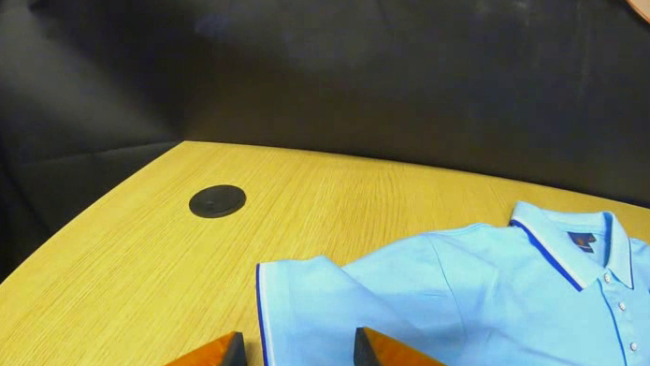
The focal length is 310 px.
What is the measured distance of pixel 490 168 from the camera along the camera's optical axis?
1.052 feet

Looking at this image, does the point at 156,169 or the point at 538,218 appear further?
the point at 156,169

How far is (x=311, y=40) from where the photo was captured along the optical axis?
276mm

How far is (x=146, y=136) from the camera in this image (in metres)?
0.36

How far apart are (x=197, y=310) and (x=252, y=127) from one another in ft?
0.86

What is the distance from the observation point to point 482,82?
0.27m

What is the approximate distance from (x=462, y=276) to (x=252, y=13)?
0.33 metres

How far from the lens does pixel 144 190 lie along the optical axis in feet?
0.88

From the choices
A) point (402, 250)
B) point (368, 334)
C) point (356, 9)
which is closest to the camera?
point (368, 334)

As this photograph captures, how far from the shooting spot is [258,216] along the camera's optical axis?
0.23m

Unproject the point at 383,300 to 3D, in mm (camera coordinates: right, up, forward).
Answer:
(34, -73, 151)

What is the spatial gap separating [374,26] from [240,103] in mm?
180

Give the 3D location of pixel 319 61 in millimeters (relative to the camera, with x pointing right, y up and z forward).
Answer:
(-4, 144, 288)

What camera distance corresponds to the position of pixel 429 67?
27.1cm

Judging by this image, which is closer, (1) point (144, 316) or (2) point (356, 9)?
(1) point (144, 316)

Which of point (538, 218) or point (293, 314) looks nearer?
point (293, 314)

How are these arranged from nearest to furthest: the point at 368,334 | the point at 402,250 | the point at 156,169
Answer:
the point at 368,334
the point at 402,250
the point at 156,169

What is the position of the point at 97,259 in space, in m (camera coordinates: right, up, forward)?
(-0.172, -0.063, 0.173)

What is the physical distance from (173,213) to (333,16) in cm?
26.2

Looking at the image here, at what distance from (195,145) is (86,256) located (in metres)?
0.24

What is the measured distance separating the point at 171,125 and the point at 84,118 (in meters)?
0.15

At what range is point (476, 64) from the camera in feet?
0.84

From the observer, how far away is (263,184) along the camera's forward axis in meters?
0.28
